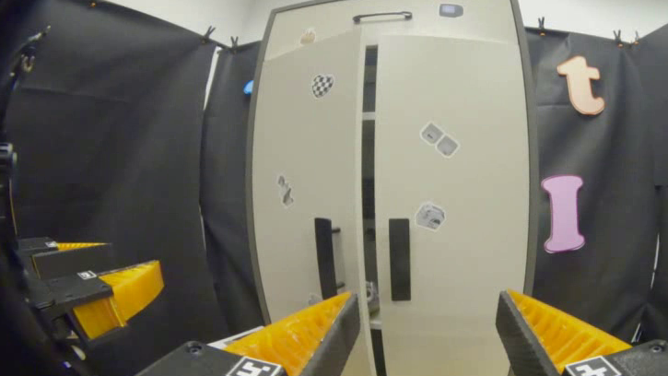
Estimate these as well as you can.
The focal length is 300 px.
point (661, 121) camera range (mm): 546
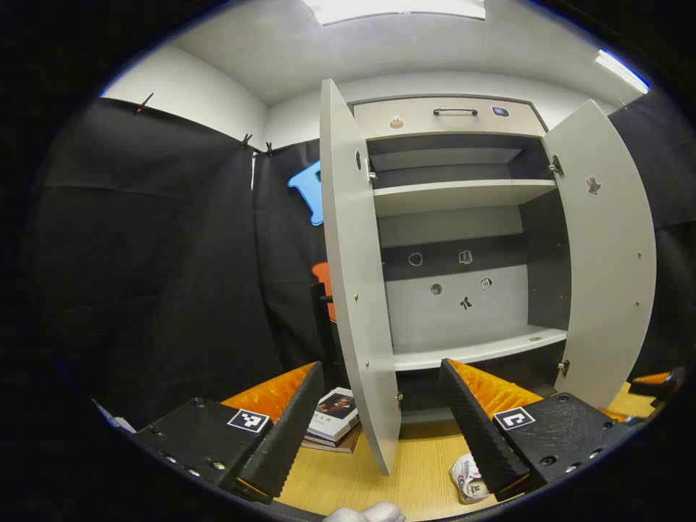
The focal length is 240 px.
point (460, 408) camera range (mm): 88
